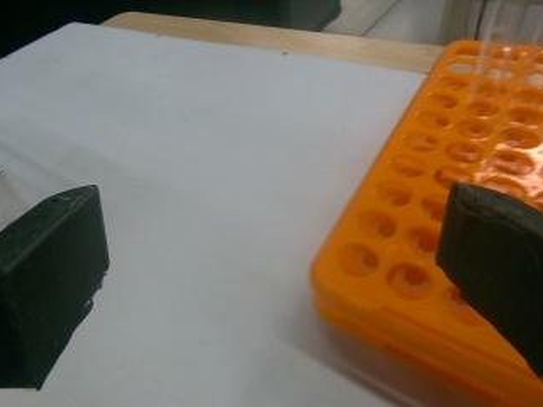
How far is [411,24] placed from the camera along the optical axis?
1.941 m

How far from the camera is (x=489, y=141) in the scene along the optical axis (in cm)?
20.9

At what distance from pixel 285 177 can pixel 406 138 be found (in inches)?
3.59

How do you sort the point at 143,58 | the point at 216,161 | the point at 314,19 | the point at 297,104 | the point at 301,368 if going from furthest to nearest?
the point at 314,19, the point at 143,58, the point at 297,104, the point at 216,161, the point at 301,368

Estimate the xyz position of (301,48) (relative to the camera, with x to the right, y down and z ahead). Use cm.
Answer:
(3.6, -19.3, 46.2)

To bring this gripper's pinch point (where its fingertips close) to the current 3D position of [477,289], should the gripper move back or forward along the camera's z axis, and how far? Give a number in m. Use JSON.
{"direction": "back", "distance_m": 0.030}

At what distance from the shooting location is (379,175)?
199mm

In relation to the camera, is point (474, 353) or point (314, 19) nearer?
point (474, 353)

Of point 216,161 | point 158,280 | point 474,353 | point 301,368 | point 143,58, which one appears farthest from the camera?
point 143,58

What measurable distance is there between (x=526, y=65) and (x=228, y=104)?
9.18 inches

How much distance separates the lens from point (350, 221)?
18.0cm

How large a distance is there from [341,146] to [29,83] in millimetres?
398

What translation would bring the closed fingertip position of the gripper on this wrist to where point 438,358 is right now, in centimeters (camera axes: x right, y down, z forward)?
(6.5, 5.5, 3.8)

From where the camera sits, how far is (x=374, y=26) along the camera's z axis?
6.425 ft

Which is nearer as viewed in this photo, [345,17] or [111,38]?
[111,38]

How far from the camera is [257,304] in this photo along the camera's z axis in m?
0.208

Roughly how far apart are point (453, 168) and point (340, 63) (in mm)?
226

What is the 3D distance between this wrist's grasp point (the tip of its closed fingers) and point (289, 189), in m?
0.157

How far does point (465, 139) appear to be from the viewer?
0.695 ft

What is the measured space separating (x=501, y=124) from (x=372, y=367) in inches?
6.00

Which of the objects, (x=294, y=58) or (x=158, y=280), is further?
(x=294, y=58)

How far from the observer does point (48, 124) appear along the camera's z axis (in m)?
0.367

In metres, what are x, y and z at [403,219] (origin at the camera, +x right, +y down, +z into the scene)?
(0.061, 0.008, 0.178)

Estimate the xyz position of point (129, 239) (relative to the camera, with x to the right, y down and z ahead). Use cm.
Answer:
(-9.9, 2.5, 25.0)

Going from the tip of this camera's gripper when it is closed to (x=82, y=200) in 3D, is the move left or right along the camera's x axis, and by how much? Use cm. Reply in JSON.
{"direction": "left", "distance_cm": 4.2}

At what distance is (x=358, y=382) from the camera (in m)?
0.176

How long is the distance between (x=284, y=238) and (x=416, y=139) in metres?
0.098
